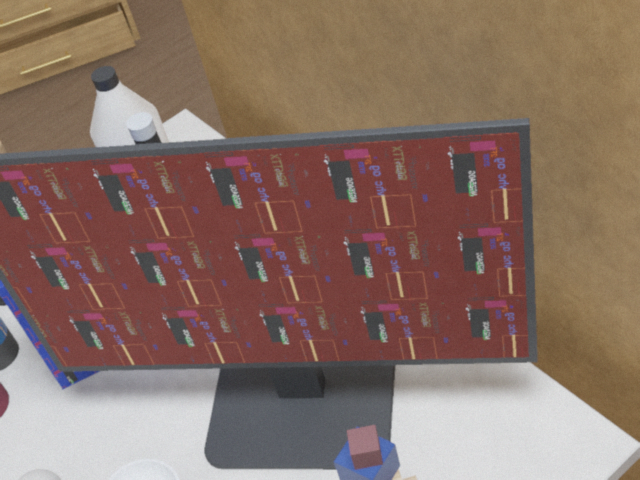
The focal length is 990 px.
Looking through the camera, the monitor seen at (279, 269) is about 994 millimetres away.
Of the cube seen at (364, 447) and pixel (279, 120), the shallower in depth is the cube seen at (364, 447).
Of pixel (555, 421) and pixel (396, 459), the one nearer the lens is pixel (396, 459).
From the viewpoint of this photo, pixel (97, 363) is 1157 millimetres away.
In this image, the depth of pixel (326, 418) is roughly 1163 millimetres.
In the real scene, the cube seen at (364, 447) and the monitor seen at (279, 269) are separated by 196 millimetres, point to point.
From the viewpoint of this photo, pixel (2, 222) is 983 millimetres away.
